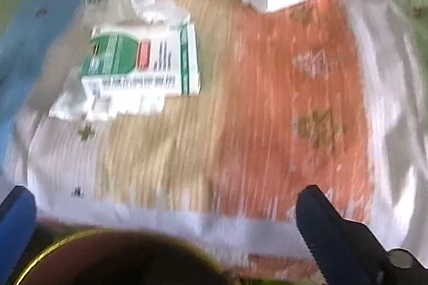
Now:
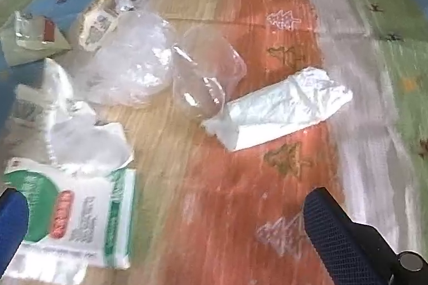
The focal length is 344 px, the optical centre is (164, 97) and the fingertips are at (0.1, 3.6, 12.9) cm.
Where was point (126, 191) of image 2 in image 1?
[190, 38]
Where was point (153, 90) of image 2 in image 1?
out of view
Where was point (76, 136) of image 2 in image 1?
[145, 2]
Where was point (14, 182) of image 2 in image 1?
[100, 44]
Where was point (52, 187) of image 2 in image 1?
[132, 40]
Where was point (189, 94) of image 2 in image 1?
out of view
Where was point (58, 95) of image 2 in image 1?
out of view
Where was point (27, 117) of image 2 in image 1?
[99, 2]
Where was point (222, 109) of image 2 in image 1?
out of view
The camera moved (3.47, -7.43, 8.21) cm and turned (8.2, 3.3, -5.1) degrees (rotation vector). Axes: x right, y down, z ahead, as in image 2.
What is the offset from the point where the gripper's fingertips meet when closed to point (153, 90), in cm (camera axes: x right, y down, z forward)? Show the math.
Match in image 1: out of view, so can't triangulate
Estimated depth ≈ 28.3 cm
Right of the camera = (x − centre x) × depth / focal length = (153 − 164) × 28.3 / 344 = -0.9 cm
Down from the camera = (y − centre y) × depth / focal length = (90 − 97) × 28.3 / 344 = -0.6 cm
Offset = (right, down, depth) − fingertips = (-0.9, -0.6, 28.3) − (0.1, 3.6, 12.9) = (-1.0, -4.2, 15.4) cm
Would the fingertips close on that exact spot? no
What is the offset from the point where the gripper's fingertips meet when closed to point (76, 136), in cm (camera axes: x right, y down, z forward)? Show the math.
Match in image 1: (145, 2)
Lens distortion: small
With the camera's turn undone = (145, 2) rotated by (-8.2, -3.3, 5.1) degrees = (132, 51)
Shift in y = 51 − 136 = -85 px
Pixels from centre = 51 − 97 = -46 px
Depth = (focal length × move down − pixels from centre × move ahead) / shift = (344 × (-7.43) − (-46) × 8.21) / (-85) = (-2555.92 − (-377.66)) / (-85) = -2178.26 / (-85) = 25.6 cm
Right of the camera ≈ -6.8 cm
Down from the camera ≈ 3.0 cm
Offset = (right, down, depth) − fingertips = (-6.8, 3.0, 25.6) − (0.1, 3.6, 12.9) = (-6.9, -0.6, 12.7) cm
Would the fingertips close on that exact spot? no
